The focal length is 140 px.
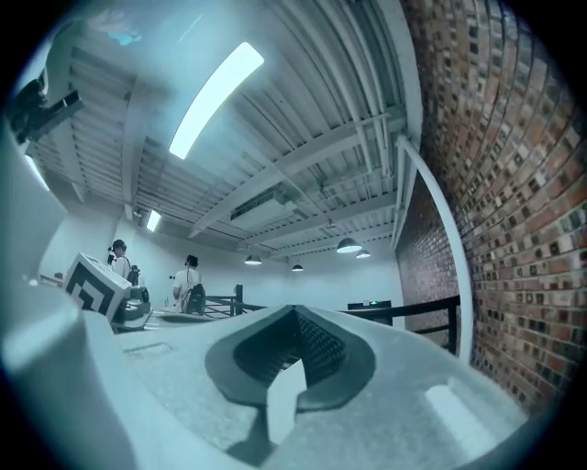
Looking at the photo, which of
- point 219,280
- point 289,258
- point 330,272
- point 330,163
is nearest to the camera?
point 330,163

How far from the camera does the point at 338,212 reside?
10.636 feet

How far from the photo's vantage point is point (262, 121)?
1.379 meters

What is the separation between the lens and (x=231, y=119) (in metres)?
1.297

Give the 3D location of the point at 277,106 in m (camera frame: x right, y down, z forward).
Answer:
(-0.198, -1.455, 1.224)

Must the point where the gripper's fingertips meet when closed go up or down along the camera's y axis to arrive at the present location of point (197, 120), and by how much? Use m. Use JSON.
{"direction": "up", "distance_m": 0.970}

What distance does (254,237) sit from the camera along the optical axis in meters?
4.787

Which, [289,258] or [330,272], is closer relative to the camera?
[330,272]

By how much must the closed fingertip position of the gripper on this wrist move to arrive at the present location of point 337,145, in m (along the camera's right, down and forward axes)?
(0.489, -1.105, 1.300)

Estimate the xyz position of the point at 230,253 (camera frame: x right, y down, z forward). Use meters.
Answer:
(-2.515, 0.664, 5.142)

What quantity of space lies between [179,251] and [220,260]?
1.480 meters

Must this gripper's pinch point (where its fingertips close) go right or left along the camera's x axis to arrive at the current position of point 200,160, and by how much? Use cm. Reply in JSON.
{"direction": "left", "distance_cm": 147.3}

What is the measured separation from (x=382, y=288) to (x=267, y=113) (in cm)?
667.2

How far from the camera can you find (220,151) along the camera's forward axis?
1.709 meters

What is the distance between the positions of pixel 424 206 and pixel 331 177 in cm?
148.4

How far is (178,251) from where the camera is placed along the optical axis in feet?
12.068

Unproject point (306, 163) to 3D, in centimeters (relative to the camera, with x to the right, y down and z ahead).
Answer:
(14.9, -93.8, 167.2)

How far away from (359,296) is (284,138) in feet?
20.727

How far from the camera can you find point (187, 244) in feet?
13.002

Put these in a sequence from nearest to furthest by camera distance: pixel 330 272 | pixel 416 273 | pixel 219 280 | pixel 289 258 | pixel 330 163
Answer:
pixel 330 163
pixel 416 273
pixel 219 280
pixel 330 272
pixel 289 258

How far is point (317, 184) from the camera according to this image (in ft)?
7.828

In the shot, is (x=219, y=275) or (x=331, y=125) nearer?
(x=331, y=125)

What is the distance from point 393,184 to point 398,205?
19.60 inches

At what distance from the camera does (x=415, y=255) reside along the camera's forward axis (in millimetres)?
2288

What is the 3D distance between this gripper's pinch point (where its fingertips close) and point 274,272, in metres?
6.692

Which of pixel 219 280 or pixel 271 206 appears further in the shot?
pixel 219 280

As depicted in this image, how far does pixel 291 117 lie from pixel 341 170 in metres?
1.196
